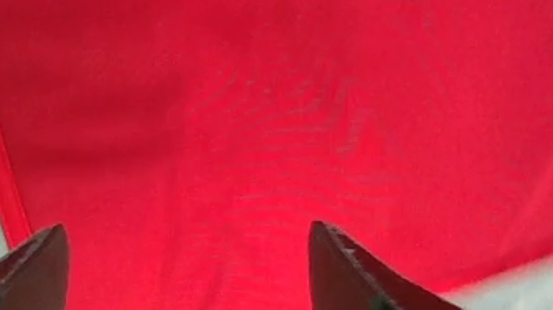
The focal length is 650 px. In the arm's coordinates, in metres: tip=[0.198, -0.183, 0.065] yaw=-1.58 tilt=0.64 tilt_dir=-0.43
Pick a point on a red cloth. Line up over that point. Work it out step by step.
Red cloth: pixel (392, 2)
Spot straight below the gripper: (135, 173)
Gap right in the image ≈ 0.084 m
Gap up in the image ≈ 0.050 m
Image right, in the arm's axes = (cos(yaw), sin(yaw)) = (cos(-1.58), sin(-1.58)) = (-0.009, -1.000)
Image up, in the arm's axes = (-sin(yaw), cos(yaw)) = (1.000, -0.009)
Move = gap right × image right + gap up × image up = 0.084 × (-0.009, -1.000) + 0.050 × (1.000, -0.009) = (0.049, -0.084) m
Target = tip + move = (0.198, -0.183) + (0.049, -0.084) = (0.247, -0.267) m
Length of the move = √(0.049² + (-0.084)²) = 0.097 m
Lined up before the move (within 0.02 m)? 0.097 ≥ 0.02, so no
